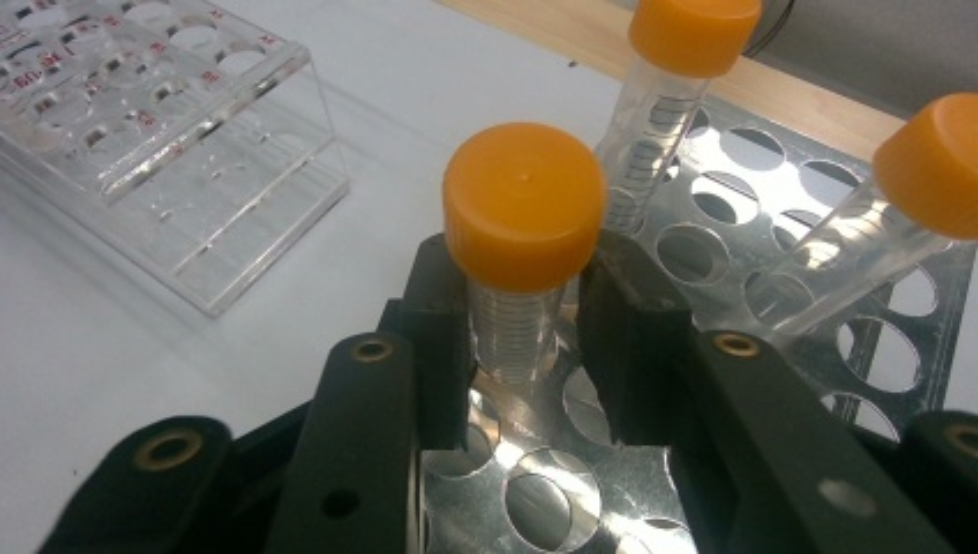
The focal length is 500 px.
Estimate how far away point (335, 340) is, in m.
0.190
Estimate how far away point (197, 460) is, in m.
0.055
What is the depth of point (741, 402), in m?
0.061
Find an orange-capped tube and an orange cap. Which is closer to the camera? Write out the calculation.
Orange-capped tube: pixel (905, 213), depth ~ 8.1 cm
Orange cap: pixel (524, 181), depth ~ 5.6 cm
Depths: 5.6 < 8.1
Answer: orange cap
